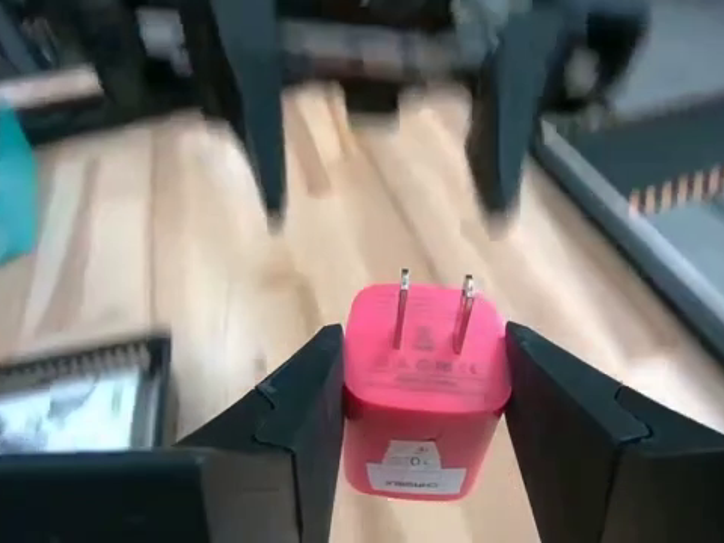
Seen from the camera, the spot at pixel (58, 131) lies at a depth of 55.7 centimetres.
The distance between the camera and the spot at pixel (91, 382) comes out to 30.3 centimetres.
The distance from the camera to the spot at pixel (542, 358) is 8.7 centimetres.
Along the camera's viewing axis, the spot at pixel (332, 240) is 41.5 centimetres out.
